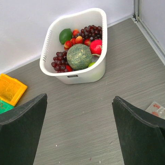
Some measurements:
Say the depth of pixel (139, 75). Answer in a sentence.
It's about 55.9 centimeters away.
Is pixel (79, 56) farther from the camera than the yellow tray at (8, 89)? (yes/no)
no
Give an estimate of the distance between pixel (139, 75) and the yellow tray at (8, 89). Answer in a sentence.
I get 71.2 centimeters.
